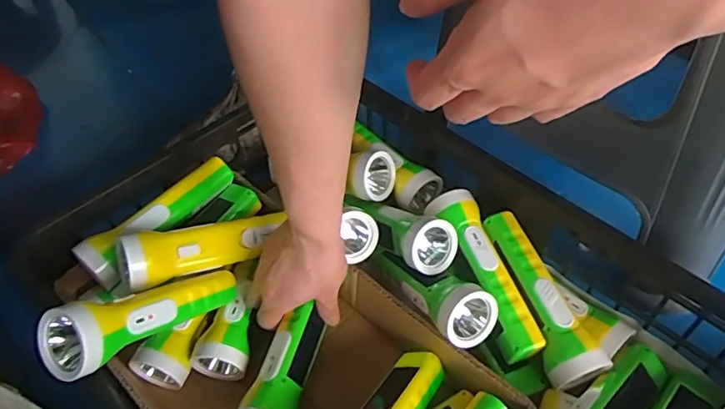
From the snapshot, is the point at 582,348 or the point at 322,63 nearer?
the point at 322,63

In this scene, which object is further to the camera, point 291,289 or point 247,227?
point 247,227

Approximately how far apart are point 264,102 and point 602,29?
19.4 cm

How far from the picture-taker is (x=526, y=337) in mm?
456

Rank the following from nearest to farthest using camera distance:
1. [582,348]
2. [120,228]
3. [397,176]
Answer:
[582,348] < [120,228] < [397,176]

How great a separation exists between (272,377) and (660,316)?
1.122 ft

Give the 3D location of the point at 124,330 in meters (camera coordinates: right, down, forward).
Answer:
(-0.179, 0.094, 0.397)

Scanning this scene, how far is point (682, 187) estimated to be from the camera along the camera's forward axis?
458 mm

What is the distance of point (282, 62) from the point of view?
11.65 inches

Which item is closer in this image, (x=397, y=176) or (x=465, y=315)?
(x=465, y=315)

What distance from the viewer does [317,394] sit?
52.8 cm

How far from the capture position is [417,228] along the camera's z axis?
489 mm

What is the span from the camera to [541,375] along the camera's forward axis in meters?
0.474

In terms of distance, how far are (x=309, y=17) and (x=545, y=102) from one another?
129mm

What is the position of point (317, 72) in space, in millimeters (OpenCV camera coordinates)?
(-26, -76, 303)

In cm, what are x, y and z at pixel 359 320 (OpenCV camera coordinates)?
(-0.3, 12.3, 55.9)

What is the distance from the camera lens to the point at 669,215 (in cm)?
47.8

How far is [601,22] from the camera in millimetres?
191

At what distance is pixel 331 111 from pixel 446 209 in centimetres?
21.6

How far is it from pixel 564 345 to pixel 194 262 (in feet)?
1.100

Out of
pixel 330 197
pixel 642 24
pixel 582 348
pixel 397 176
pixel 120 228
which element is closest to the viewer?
pixel 642 24

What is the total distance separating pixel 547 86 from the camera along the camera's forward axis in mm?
229

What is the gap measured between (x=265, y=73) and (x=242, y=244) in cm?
24.9
